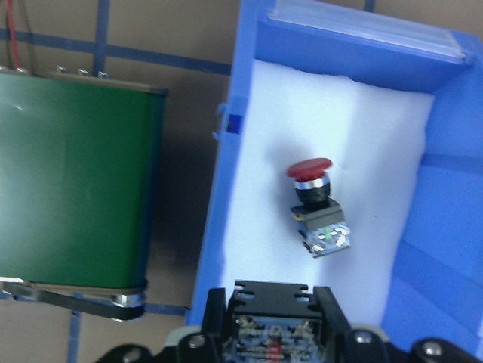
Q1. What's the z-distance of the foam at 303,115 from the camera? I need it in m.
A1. Roughly 0.303 m from the viewpoint.

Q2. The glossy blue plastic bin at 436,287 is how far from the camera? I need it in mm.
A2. It's about 276 mm away.

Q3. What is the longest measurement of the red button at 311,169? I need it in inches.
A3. Roughly 1.4 in at its longest.

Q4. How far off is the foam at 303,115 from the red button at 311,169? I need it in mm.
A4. Best guess: 55 mm.

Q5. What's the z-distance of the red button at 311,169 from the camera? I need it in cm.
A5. 27.6 cm.

